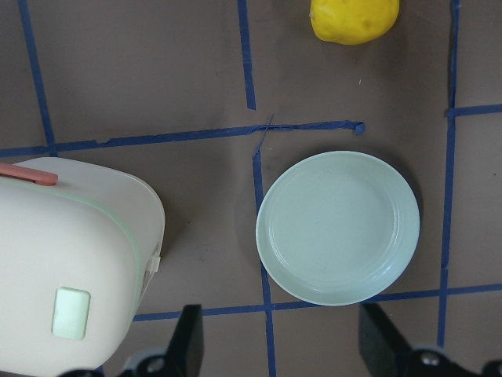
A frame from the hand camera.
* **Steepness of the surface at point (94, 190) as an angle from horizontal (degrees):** 86
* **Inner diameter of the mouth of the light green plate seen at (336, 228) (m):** 0.189
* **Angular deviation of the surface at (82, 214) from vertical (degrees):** 28
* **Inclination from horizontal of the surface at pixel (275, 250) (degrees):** 22
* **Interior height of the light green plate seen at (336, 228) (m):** 0.016
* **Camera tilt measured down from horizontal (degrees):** 76
